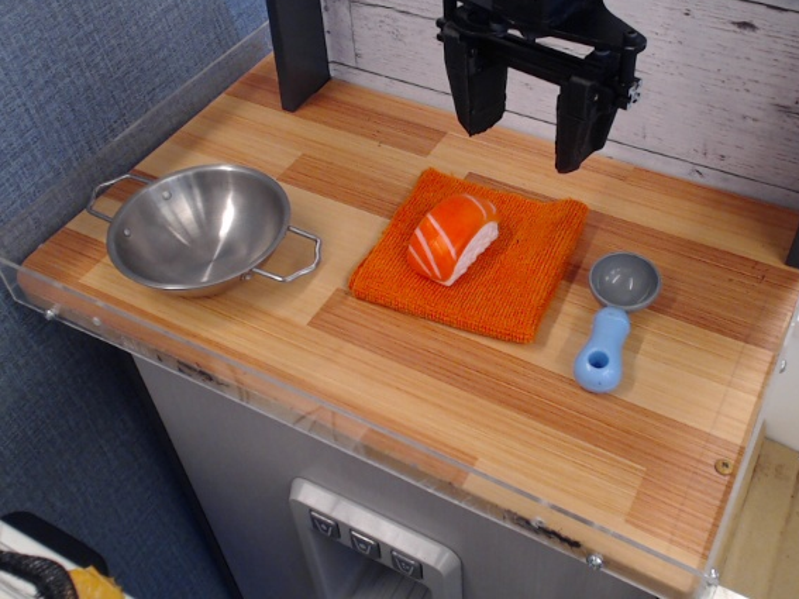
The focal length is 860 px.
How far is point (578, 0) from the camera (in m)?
0.352
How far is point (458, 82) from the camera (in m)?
0.388
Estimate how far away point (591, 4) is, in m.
0.355
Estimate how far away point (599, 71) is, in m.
0.343
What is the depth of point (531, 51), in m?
0.365
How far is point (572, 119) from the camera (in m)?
0.354
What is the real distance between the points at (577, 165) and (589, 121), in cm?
2.6
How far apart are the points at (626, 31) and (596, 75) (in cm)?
2.0
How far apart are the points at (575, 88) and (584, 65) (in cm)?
1.1
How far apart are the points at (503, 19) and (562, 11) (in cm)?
2.4
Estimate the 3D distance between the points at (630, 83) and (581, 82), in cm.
2.0
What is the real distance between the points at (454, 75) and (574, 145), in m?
0.066
